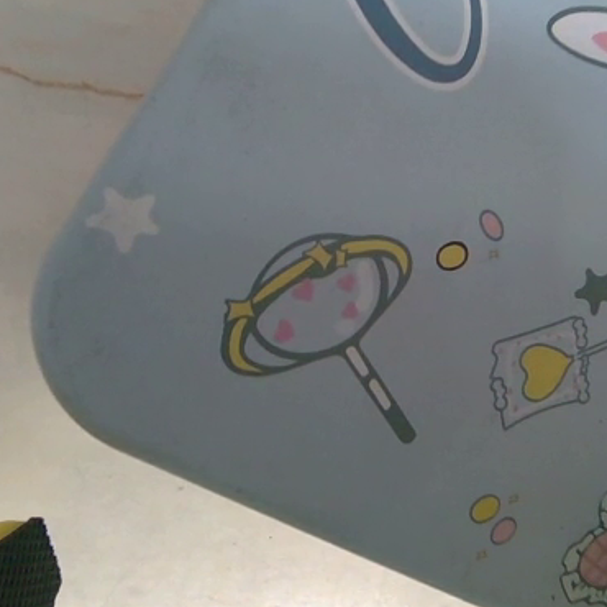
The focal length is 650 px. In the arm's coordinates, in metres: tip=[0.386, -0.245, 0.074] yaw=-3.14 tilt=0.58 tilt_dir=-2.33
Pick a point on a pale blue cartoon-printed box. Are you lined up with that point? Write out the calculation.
Pale blue cartoon-printed box: pixel (473, 260)
Going straight down, the gripper lands at: (369, 552)
Offset right in the picture ≈ 0.016 m
Offset up in the picture ≈ 0.042 m
Picture right, in the arm's axes = (cos(yaw), sin(yaw)) = (cos(-3.14), sin(-3.14)) = (-1.000, -0.002)
Picture up, in the arm's axes = (-sin(yaw), cos(yaw)) = (0.002, -1.000)
Move = offset right × picture right + offset up × picture up = 0.016 × (-1.000, -0.002) + 0.042 × (0.002, -1.000) = (-0.016, -0.042) m
Goal = tip + move = (0.386, -0.245) + (-0.016, -0.042) = (0.370, -0.287) m
Distance to move = √((-0.016)² + (-0.042)²) = 0.045 m
Lined up (within 0.02 m)? 0.045 ≥ 0.02, so no
